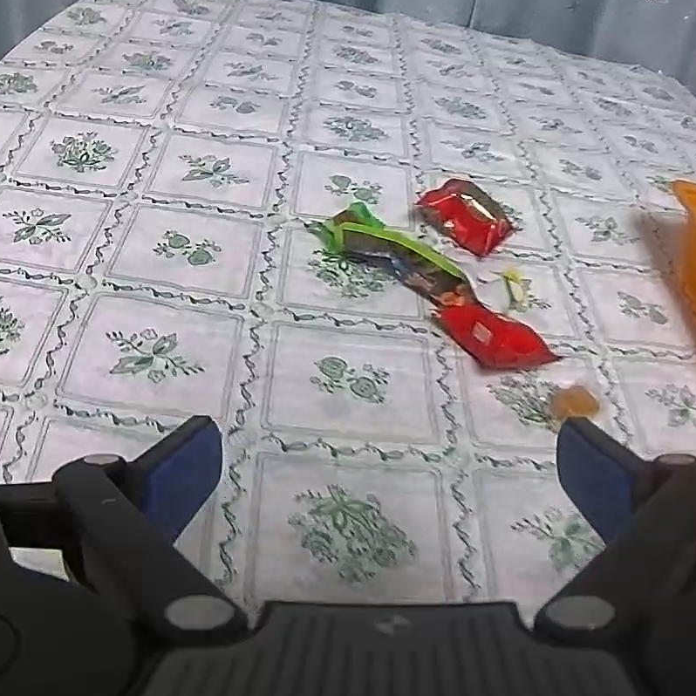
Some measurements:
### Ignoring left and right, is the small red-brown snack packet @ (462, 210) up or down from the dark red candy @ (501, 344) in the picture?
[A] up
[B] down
[A] up

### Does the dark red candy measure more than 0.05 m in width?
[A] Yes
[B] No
[B] No

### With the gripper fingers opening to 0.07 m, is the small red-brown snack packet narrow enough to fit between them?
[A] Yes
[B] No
[A] Yes

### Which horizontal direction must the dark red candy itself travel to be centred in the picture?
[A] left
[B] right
[A] left

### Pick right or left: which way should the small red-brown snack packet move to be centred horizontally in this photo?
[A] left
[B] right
[A] left

